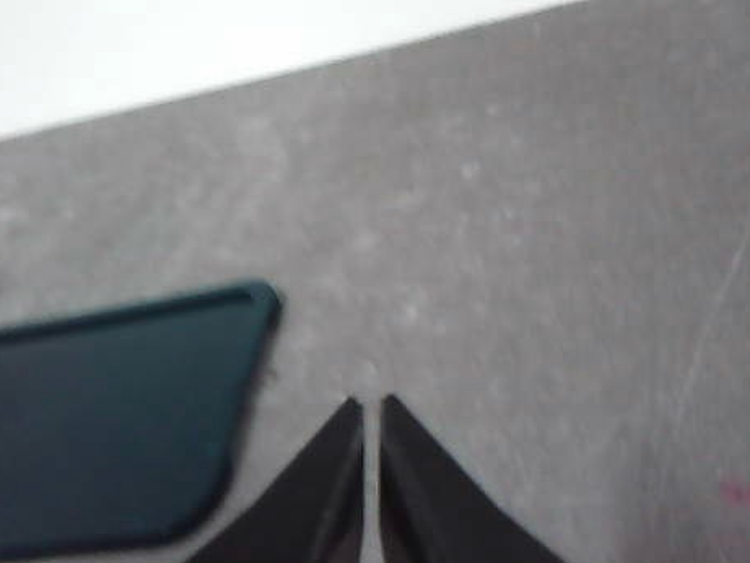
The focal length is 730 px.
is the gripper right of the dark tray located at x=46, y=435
yes
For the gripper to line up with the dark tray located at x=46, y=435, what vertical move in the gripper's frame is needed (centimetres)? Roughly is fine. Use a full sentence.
The up/down offset of the dark tray located at x=46, y=435 from the tool axis, in the gripper frame, is 15cm down.
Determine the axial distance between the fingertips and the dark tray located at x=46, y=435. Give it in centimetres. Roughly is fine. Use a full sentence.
The fingertips would draw level with the dark tray located at x=46, y=435 after a forward move of 20cm.
